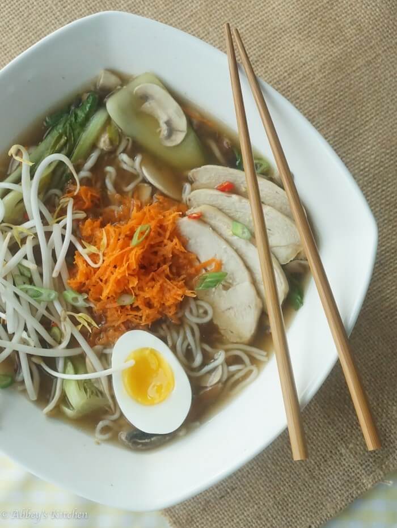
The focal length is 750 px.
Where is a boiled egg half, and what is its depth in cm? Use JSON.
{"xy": [150, 383], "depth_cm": 40.2}
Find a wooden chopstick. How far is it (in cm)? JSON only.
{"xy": [266, 269], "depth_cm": 36.3}
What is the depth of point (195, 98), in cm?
41.2
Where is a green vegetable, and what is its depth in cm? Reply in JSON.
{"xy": [150, 127], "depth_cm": 41.8}
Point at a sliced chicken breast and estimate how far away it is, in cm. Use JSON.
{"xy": [232, 288], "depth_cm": 41.3}
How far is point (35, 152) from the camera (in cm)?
41.1
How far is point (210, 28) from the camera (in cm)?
42.8
